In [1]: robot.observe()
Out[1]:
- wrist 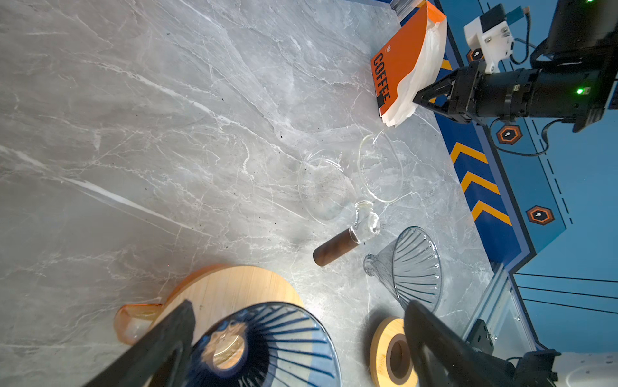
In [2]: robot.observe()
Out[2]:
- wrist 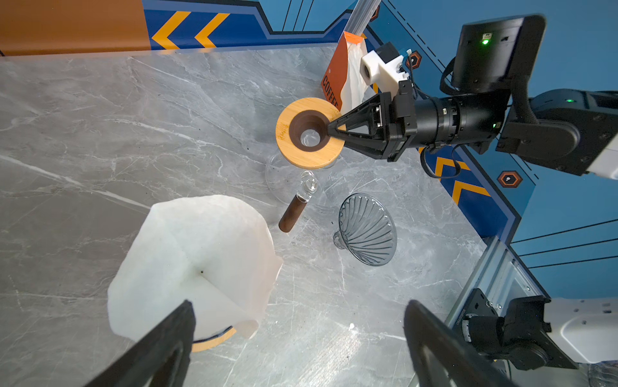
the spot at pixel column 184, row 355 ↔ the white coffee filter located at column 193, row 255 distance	138 mm
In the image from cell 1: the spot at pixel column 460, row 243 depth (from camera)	516 mm
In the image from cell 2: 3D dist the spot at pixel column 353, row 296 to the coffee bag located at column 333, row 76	457 mm
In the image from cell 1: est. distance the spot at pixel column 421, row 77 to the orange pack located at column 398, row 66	48 mm
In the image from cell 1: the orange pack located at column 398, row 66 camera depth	404 mm
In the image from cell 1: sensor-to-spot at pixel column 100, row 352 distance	183 mm
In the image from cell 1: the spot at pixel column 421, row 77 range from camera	383 mm
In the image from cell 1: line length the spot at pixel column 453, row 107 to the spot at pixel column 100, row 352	489 mm
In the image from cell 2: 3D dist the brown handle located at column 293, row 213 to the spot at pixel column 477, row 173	584 mm
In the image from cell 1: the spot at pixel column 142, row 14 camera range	251 mm
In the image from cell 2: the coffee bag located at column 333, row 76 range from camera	528 mm
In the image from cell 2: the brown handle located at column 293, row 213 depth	315 mm
